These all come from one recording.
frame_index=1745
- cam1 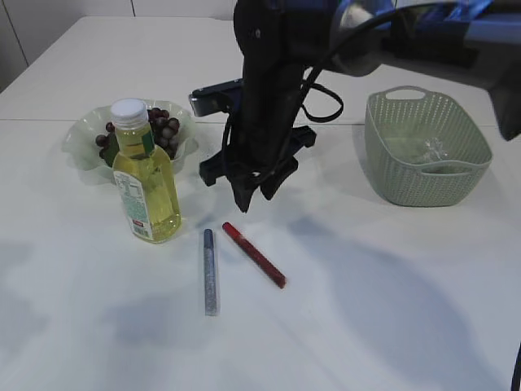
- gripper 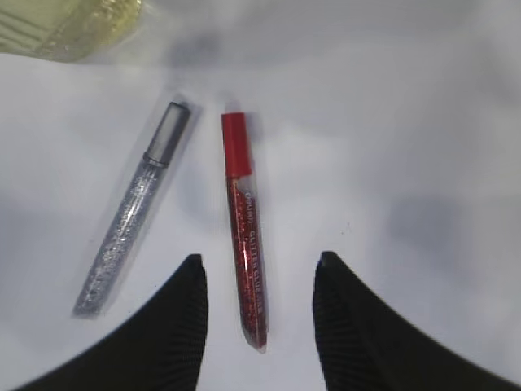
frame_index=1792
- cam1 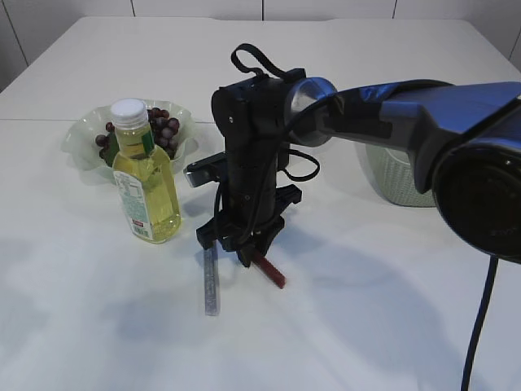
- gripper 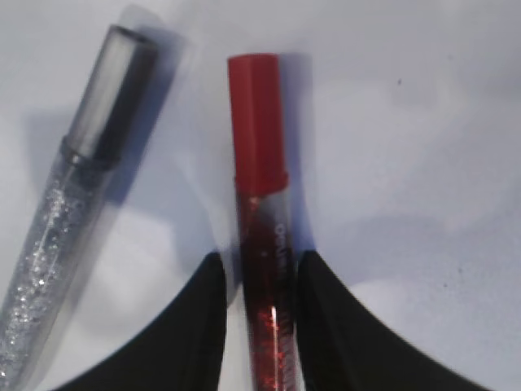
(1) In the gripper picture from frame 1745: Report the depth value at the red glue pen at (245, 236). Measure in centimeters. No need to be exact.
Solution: 20 centimetres
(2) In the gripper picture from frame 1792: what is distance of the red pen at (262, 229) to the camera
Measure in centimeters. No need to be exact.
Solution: 10 centimetres
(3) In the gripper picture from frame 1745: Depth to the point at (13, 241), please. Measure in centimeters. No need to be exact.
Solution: 23 centimetres
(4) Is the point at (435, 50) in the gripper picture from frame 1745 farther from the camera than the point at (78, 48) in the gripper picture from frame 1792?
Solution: yep
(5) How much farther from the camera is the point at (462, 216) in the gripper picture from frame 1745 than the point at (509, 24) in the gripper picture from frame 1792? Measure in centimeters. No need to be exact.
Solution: 12 centimetres
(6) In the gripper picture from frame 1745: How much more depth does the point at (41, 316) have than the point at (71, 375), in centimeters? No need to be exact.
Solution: 17 centimetres
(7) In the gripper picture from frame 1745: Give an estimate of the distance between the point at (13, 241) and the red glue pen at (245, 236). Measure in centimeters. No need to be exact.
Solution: 13 centimetres
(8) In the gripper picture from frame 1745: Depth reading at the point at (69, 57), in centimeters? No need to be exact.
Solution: 19 centimetres
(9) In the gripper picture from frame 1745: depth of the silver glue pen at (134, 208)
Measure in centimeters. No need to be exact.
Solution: 21 centimetres
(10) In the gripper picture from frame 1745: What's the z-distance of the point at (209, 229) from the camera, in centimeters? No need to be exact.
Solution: 22 centimetres
